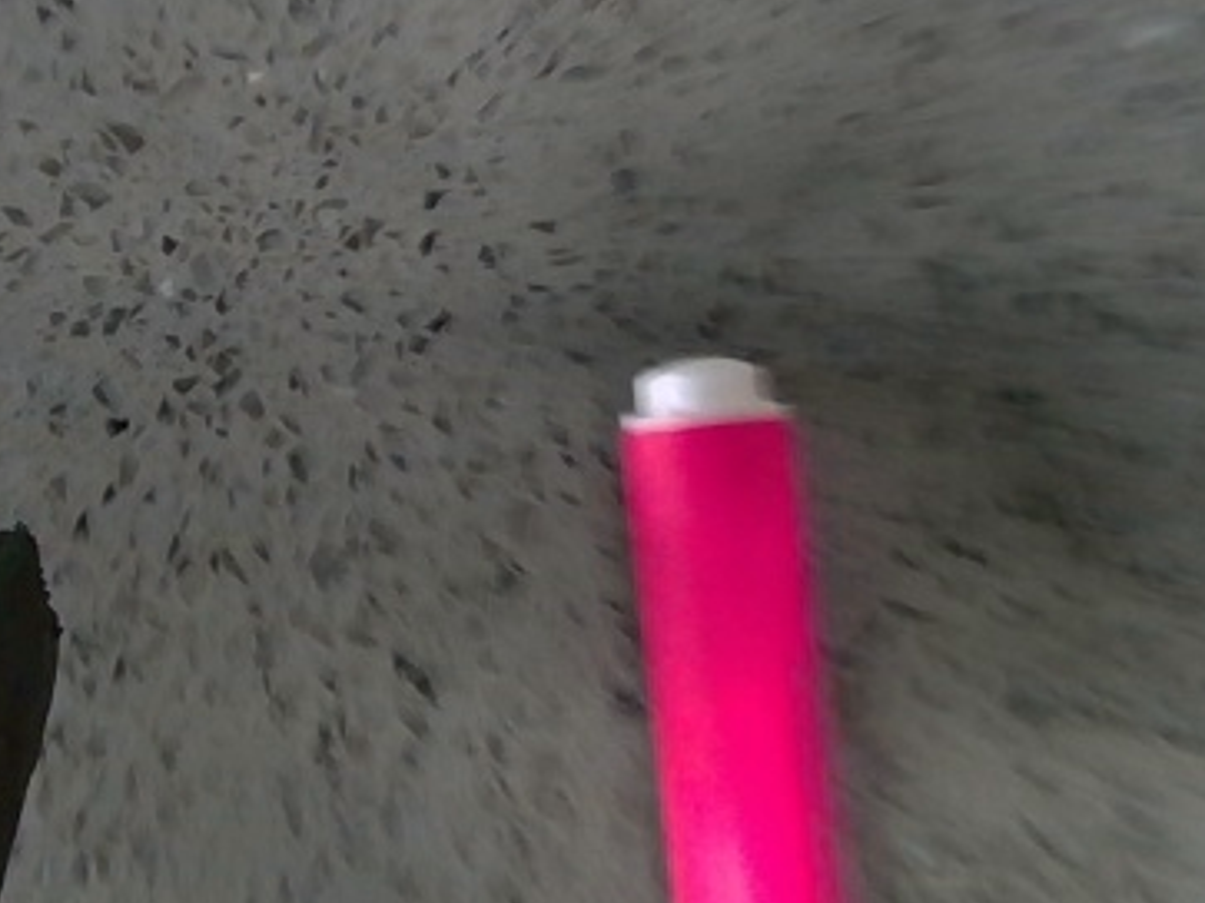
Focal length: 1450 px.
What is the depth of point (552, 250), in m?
0.14
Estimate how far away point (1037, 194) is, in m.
0.14
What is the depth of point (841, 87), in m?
0.14
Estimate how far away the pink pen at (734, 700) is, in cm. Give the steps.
Physical span: about 1.4 cm
Opposite edges: (652, 710), (820, 691)
Span in pixels = sqrt((820 - 652)^2 + (710 - 691)^2) = 169 px
Distance from the camera = focal length * physical span / span in pixels = 1450 * 1.4 / 169 = 12.0 cm
